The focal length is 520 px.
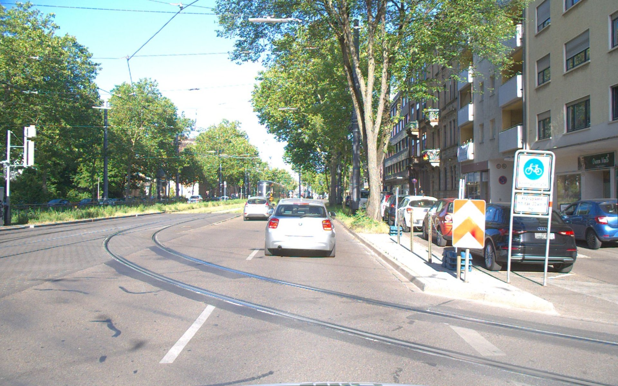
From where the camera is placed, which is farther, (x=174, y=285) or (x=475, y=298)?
(x=174, y=285)

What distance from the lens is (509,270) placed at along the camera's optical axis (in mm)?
11016

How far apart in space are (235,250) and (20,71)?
110 feet

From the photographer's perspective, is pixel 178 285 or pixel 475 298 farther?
pixel 178 285

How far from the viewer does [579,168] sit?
2352 centimetres

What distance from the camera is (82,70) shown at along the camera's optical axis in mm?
50898

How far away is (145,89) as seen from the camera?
2731 inches

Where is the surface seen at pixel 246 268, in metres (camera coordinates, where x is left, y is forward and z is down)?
(1.35, 10.37, 1.50)

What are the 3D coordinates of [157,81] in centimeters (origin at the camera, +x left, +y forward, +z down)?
(2117, 7018, -1393)

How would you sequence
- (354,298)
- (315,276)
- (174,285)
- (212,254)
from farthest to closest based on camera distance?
(212,254) > (315,276) > (174,285) > (354,298)

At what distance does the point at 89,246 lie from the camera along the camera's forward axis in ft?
47.3

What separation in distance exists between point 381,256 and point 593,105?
14.8 m

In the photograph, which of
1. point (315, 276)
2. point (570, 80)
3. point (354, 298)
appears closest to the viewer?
point (354, 298)

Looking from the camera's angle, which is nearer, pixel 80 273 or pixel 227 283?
pixel 227 283

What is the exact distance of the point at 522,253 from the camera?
10707 mm

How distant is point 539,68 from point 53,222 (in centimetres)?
2622

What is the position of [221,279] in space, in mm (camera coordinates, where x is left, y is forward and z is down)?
(1620, 9089, 1487)

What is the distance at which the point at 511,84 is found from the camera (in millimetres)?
30755

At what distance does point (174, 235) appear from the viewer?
18.2m

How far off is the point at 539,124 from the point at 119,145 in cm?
5359

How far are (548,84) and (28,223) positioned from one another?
27031 millimetres

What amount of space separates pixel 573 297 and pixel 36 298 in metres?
7.92

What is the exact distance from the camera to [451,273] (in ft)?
29.2
